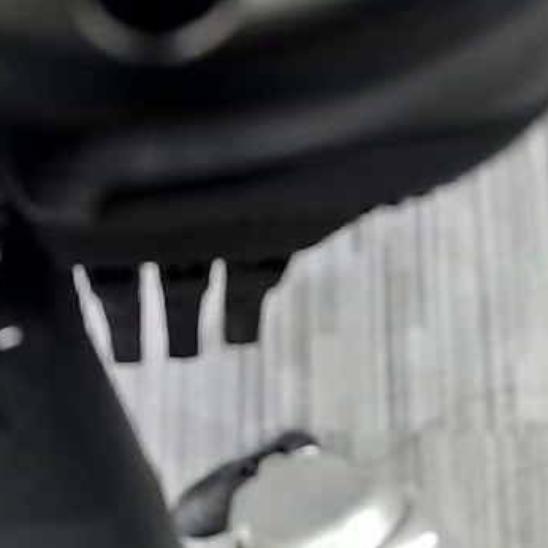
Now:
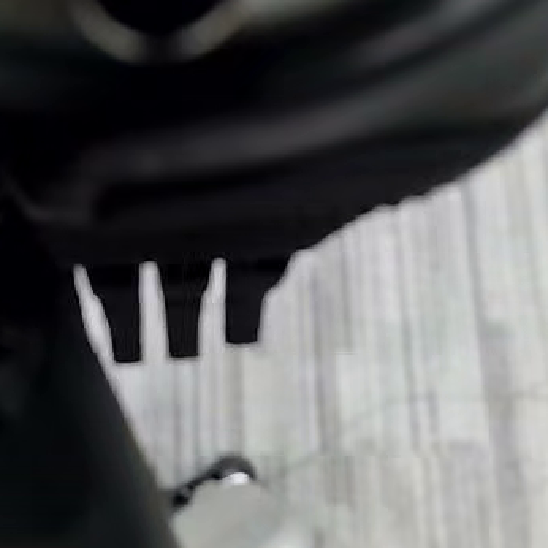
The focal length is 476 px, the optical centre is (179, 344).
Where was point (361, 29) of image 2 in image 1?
on the gripper
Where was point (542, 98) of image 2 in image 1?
on the gripper
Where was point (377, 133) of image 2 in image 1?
on the gripper
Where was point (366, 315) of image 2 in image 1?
[440, 290]
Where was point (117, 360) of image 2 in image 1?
on the gripper
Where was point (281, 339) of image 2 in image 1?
[349, 314]
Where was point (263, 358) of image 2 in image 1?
[331, 333]
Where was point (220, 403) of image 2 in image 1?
[286, 377]
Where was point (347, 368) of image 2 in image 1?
[419, 344]
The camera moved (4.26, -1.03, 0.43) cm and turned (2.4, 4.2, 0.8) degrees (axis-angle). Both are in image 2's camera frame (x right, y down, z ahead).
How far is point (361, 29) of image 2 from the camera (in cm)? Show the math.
In image 1: it moves with the camera, so can't triangulate
Depth: about 4.8 cm
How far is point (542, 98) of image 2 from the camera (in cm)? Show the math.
In image 1: it moves with the camera, so can't triangulate
Depth: about 6.1 cm
